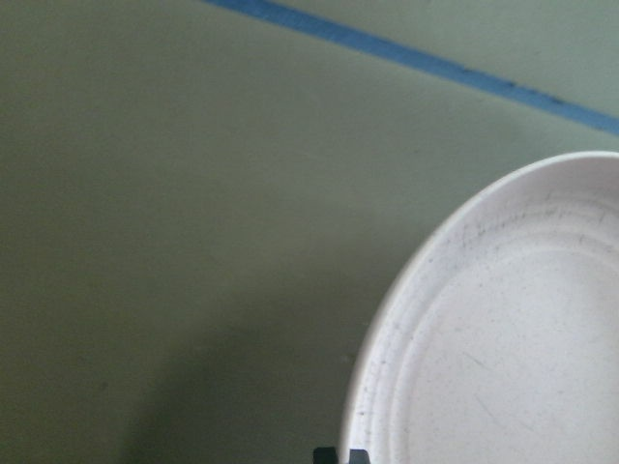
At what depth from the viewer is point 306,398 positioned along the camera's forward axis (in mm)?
238

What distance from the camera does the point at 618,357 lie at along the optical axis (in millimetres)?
222

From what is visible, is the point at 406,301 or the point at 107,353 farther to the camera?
the point at 107,353

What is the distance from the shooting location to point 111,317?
210 mm

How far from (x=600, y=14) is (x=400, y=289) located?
21.7 cm

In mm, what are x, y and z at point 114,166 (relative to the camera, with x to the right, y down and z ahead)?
(-89, -31, 205)

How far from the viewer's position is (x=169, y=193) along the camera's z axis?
0.212m

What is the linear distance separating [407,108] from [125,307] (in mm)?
174

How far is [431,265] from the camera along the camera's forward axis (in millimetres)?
191

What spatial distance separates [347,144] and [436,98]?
2.23 inches

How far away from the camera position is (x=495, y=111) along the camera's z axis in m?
0.252

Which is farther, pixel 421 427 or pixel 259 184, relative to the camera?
pixel 259 184

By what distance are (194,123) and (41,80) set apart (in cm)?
6.6

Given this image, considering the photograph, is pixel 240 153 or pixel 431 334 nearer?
pixel 431 334

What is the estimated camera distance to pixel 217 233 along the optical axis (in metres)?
0.219

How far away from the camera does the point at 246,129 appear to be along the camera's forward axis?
21.8cm

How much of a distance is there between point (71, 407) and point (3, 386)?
3.0cm

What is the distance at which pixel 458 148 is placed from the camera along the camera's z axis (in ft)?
0.816

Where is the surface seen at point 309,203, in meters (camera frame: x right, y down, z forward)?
(0.000, -0.016, 0.229)

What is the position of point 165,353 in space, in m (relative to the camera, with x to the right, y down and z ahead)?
(-0.070, 0.058, 0.218)

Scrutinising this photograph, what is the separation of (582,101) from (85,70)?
27.0 centimetres
